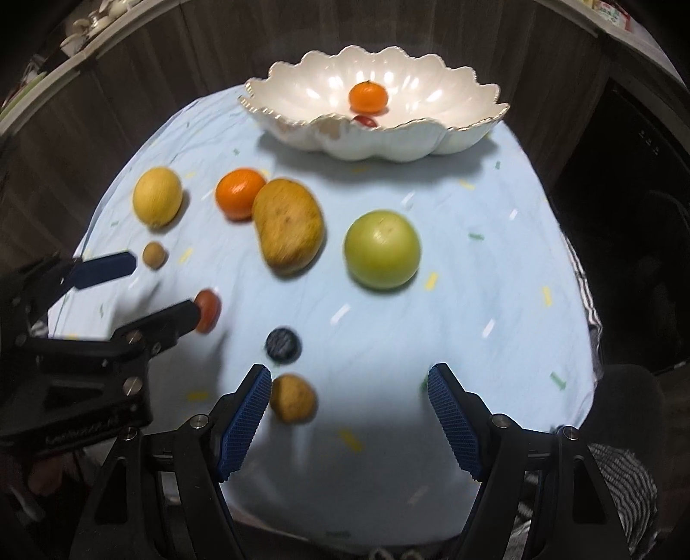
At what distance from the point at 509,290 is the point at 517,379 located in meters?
0.06

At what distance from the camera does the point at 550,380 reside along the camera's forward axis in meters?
0.13

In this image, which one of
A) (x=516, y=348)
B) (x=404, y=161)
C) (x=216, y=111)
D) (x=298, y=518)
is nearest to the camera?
(x=298, y=518)

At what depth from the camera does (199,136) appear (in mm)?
276

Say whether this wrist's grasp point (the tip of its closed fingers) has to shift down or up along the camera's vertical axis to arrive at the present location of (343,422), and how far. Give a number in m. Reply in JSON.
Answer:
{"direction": "down", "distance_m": 0.033}

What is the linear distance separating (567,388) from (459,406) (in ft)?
0.41

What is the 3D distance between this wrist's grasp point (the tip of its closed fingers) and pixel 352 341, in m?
0.03

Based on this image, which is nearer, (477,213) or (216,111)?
(477,213)

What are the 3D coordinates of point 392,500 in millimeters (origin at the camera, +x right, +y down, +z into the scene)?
(24, 113, 113)

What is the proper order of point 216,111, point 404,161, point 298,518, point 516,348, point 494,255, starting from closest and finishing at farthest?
point 298,518 → point 516,348 → point 494,255 → point 404,161 → point 216,111

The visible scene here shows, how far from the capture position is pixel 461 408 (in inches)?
3.17

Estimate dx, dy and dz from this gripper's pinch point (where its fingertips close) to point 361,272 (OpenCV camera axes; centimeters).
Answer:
(0.6, -5.0, 2.4)

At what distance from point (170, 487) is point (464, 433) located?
0.613ft

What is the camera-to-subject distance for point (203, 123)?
0.29 meters

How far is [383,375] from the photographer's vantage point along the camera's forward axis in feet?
0.48

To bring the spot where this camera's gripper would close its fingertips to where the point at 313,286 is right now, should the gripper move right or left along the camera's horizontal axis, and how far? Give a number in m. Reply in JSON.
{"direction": "left", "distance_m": 0.024}

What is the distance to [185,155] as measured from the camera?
0.844 ft

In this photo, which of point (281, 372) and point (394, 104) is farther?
point (394, 104)

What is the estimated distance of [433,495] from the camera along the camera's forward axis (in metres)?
0.11

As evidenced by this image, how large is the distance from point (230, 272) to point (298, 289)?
0.06 metres

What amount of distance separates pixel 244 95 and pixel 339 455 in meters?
0.50

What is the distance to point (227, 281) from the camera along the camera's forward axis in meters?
0.18

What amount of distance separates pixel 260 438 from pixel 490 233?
0.705 feet

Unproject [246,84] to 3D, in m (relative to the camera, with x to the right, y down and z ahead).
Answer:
(-0.115, -0.239, 0.211)

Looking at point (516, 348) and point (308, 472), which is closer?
point (308, 472)

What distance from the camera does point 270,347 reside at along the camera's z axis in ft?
0.48

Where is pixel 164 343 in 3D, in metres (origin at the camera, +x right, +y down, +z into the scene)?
(-0.083, 0.022, 0.098)
